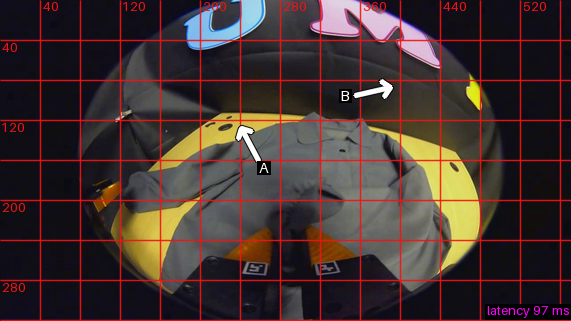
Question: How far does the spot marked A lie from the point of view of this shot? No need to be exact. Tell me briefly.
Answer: Somewhere near 45 cm.

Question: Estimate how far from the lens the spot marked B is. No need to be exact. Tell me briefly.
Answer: 26 cm from the camera.

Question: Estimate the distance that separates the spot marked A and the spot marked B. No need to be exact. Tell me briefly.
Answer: About 49 cm.

